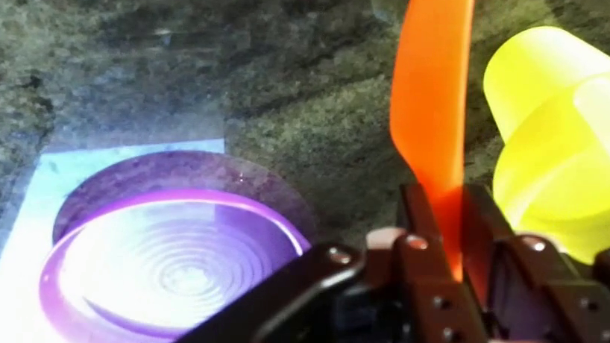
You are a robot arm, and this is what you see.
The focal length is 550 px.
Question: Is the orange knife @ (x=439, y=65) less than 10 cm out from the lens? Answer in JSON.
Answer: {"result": false}

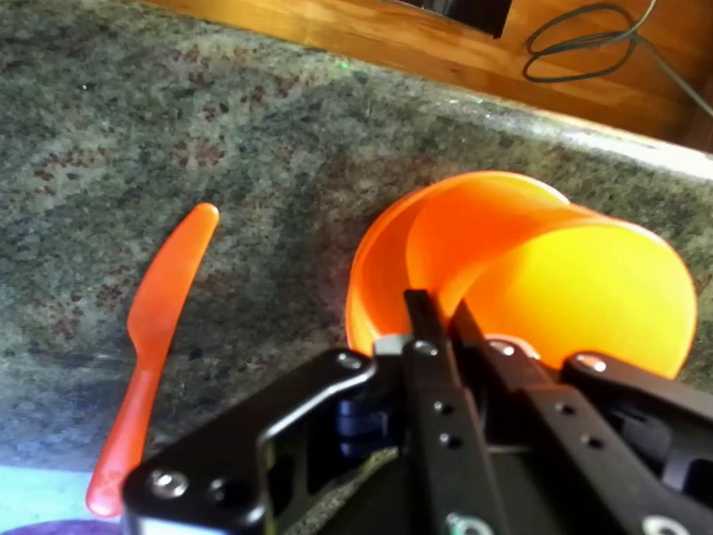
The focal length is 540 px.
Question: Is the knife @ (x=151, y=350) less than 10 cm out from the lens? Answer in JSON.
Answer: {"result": false}

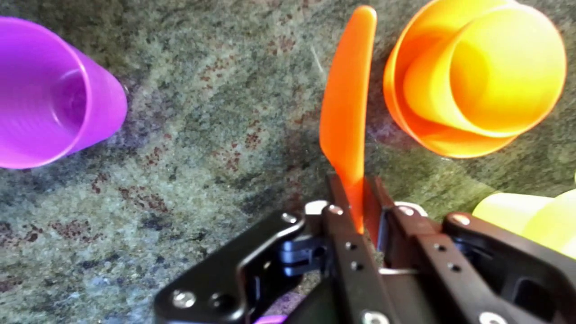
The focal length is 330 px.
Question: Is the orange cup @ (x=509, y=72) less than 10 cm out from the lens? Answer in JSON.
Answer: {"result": false}

